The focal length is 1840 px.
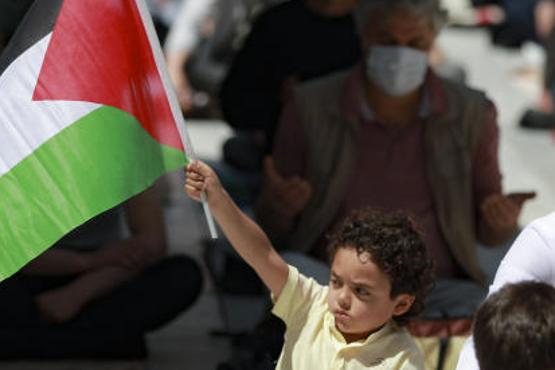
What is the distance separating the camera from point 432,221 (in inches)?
264

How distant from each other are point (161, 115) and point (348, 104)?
6.16 ft

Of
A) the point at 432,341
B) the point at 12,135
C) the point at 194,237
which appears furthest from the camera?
the point at 194,237

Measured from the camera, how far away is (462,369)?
15.5 feet

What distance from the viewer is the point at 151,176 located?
4.95 meters

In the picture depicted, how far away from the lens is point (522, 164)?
1043 centimetres

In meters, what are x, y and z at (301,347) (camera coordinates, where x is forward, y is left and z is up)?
(5.04, -0.07, -0.45)

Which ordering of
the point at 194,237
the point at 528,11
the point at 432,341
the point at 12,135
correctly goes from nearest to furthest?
the point at 12,135 < the point at 432,341 < the point at 194,237 < the point at 528,11

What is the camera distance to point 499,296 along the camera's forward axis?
406 centimetres

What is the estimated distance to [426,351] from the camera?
20.6 ft

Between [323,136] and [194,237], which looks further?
[194,237]

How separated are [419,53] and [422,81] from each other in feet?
0.43

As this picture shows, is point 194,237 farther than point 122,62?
Yes

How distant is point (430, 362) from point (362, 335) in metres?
1.31

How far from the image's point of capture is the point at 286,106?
693cm

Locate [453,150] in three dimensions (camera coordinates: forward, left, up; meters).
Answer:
(6.69, -0.64, 0.13)

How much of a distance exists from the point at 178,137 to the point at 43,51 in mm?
430

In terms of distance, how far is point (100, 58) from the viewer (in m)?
4.96

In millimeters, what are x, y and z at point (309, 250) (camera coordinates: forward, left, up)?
(6794, -119, -244)

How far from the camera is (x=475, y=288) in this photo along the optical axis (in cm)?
659

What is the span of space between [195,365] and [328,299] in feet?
7.52

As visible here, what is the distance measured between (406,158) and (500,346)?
282 cm

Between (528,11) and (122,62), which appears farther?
(528,11)
